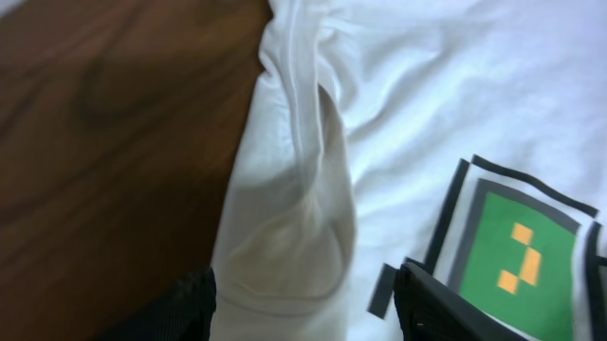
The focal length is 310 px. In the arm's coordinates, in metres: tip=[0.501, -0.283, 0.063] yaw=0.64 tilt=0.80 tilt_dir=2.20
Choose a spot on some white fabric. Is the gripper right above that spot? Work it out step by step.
White fabric: pixel (408, 85)
Spot straight below the gripper: (302, 280)
Error right in the picture ≈ 0.065 m
Error up in the picture ≈ 0.115 m
Picture right, in the arm's axes = (cos(yaw), sin(yaw)) = (cos(0.64), sin(0.64)) = (0.802, 0.597)
Picture up, in the arm's axes = (-sin(yaw), cos(yaw)) = (-0.597, 0.802)
Move = error right × picture right + error up × picture up = 0.065 × (0.802, 0.597) + 0.115 × (-0.597, 0.802) = (-0.017, 0.131) m
Goal = tip + move = (0.501, -0.283) + (-0.017, 0.131) = (0.484, -0.152) m
Length of the move = √((-0.017)² + 0.131²) = 0.132 m
Lined up (within 0.02 m)? 0.132 ≥ 0.02, so no
